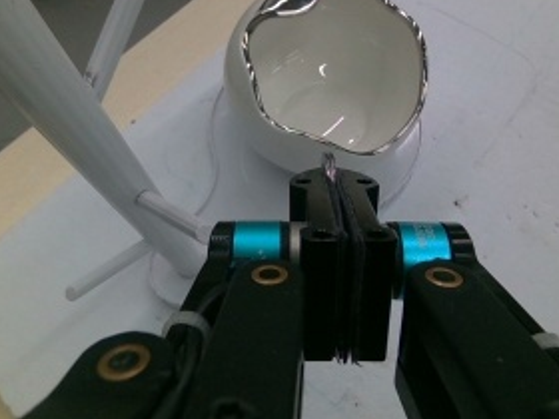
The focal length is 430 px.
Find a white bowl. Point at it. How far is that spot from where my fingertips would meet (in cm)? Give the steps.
Where the fingertips would meet: at (326, 210), depth ≈ 11.2 cm
White bowl: at (326, 62), depth ≈ 32.9 cm
Ahead = object depth - fingertip depth = 32.9 - 11.2 = 21.7 cm
Right of the fingertips ≈ 2.0 cm
Down from the fingertips ≈ -9.9 cm
Distance = √(ahead² + right² + down²) = √(21.7² + 2.0² + (-9.9)²) = 23.9 cm
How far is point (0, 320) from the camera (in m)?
0.28
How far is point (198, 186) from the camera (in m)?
0.33
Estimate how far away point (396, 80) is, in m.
0.31
